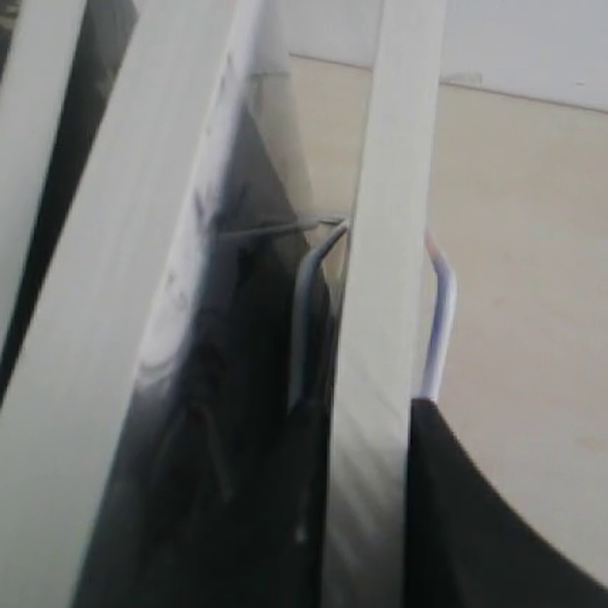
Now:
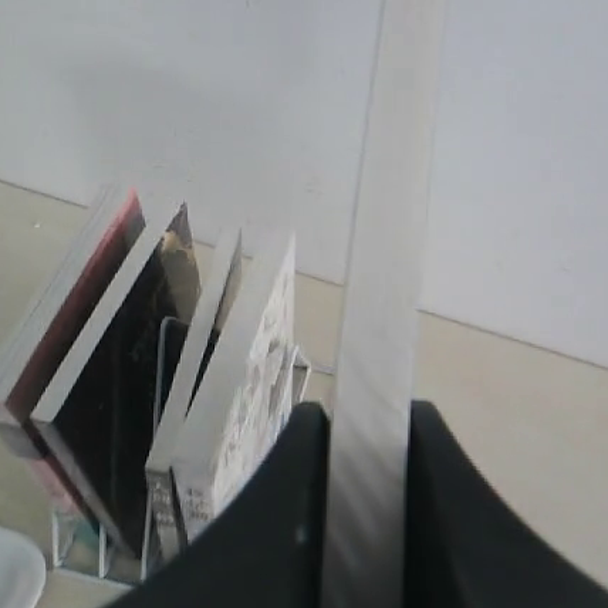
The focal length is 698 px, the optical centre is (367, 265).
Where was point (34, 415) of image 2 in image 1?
out of view
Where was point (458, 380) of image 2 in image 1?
out of view
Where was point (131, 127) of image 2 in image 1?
out of view
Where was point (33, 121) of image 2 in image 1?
out of view
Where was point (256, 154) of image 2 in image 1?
out of view
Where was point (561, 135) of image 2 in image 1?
out of view
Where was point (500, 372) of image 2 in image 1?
out of view
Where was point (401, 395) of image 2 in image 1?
moved
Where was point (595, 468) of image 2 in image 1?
out of view
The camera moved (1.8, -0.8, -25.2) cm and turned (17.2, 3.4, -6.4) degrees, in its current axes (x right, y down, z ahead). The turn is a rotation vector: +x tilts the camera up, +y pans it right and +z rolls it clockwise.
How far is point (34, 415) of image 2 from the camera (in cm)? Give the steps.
In image 1: out of view, so can't triangulate
Depth by eye ≈ 31.4 cm
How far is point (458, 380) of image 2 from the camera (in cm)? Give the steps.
In image 1: out of view, so can't triangulate
Depth by eye ≈ 59.5 cm
